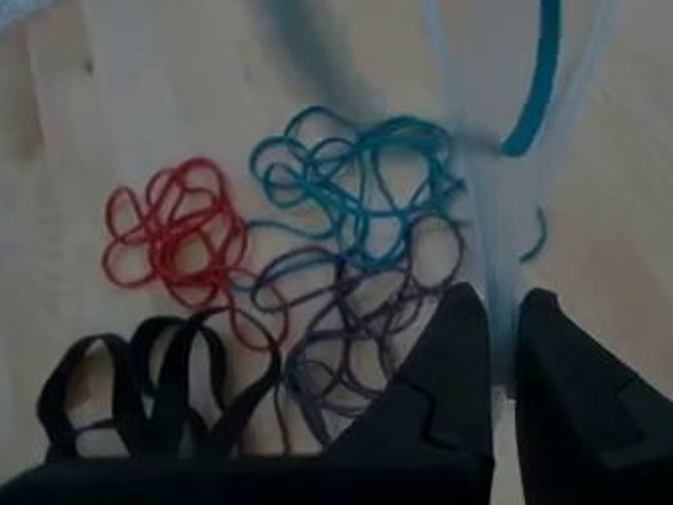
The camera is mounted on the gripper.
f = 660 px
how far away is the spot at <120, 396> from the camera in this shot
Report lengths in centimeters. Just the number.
31
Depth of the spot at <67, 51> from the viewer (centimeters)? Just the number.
43
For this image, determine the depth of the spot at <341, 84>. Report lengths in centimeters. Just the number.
34
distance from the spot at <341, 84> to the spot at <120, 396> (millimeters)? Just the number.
184
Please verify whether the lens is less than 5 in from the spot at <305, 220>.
no
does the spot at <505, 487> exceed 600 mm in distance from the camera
no
